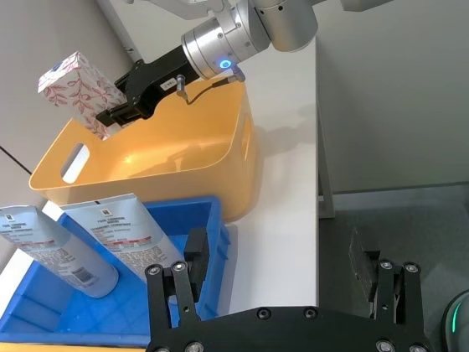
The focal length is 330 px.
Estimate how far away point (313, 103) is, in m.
0.739
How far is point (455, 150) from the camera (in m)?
1.154
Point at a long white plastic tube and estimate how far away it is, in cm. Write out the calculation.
Pixel: (50, 251)
Edges: (44, 266), (69, 231)
Apparent span = sqrt((69 - 44)^2 + (266 - 231)^2) = 43 px
Physical span: about 5.5 cm
Depth = focal length * physical span / apparent span = 330 * 5.5 / 43 = 42.2 cm
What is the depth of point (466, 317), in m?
0.933
